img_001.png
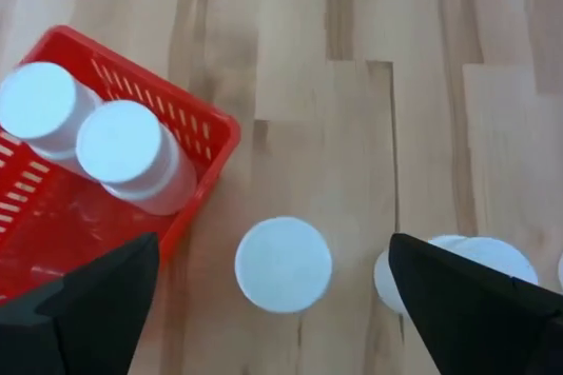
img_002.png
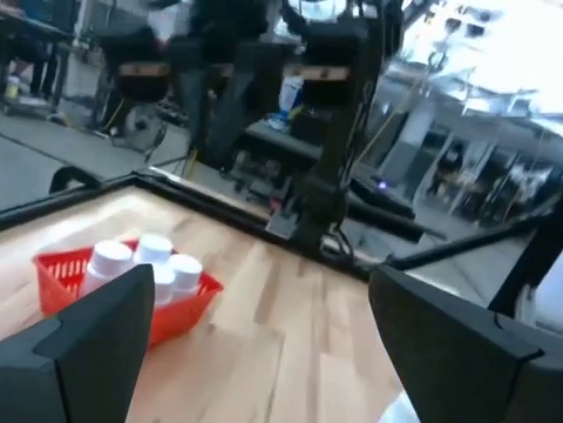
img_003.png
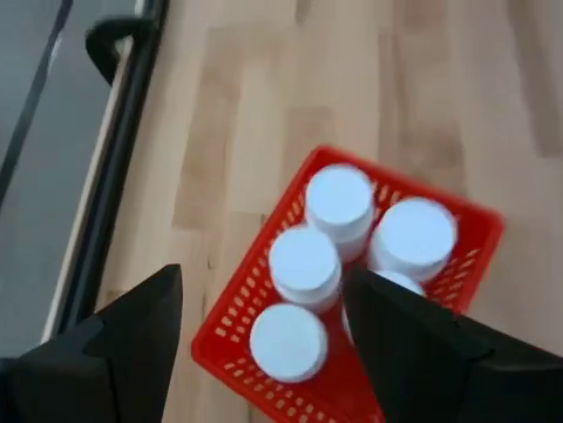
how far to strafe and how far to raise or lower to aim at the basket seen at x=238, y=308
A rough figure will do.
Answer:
For a straight-on approach to the basket seen at x=238, y=308, shift the end effector 1 cm left and 7 cm down.
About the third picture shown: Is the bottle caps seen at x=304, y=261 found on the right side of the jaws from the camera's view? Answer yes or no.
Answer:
Yes.
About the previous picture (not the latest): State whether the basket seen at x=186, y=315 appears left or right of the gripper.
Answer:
In the photo, the basket seen at x=186, y=315 is found to the left of the gripper.
